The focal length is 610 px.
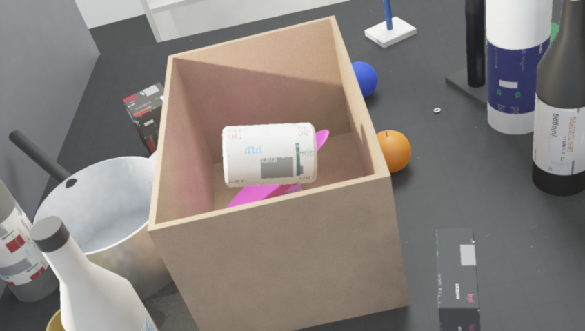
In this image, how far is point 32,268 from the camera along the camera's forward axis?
0.882m

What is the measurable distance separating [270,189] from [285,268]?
0.198m

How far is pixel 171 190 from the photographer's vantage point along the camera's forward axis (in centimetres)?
74.8

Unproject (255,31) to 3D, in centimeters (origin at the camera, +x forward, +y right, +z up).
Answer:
(142.6, -8.6, 31.2)

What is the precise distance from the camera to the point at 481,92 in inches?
41.00

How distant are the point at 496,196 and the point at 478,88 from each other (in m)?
0.252

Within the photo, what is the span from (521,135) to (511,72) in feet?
0.383

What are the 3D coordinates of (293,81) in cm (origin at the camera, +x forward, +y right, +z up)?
(98.0, 0.2, 13.5)

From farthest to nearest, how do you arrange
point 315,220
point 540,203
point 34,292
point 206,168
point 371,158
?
point 206,168 → point 34,292 → point 540,203 → point 371,158 → point 315,220

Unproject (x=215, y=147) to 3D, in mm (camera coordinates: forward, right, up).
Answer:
(1047, -131, 30)

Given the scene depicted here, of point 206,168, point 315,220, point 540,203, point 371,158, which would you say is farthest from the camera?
point 206,168

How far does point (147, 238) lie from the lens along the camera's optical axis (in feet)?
2.703

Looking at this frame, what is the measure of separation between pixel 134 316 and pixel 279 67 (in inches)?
18.86

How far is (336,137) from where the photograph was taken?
105.2 cm

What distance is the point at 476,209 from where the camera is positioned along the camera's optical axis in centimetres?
86.5

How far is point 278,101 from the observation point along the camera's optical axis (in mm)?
1002

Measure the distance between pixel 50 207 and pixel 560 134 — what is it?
722mm

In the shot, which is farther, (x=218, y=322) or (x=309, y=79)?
(x=309, y=79)

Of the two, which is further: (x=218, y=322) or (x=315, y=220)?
(x=218, y=322)

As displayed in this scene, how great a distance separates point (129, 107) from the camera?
1037 millimetres

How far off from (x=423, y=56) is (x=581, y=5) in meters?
0.506

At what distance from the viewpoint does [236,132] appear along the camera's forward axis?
2.376 feet
